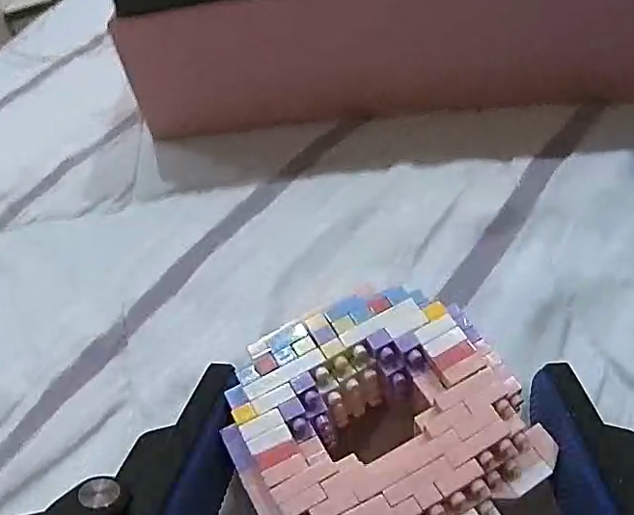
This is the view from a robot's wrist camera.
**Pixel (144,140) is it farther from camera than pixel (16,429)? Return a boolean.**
true

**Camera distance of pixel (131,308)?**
0.145m

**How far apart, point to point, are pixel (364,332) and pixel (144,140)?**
0.114m

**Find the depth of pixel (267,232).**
0.154m

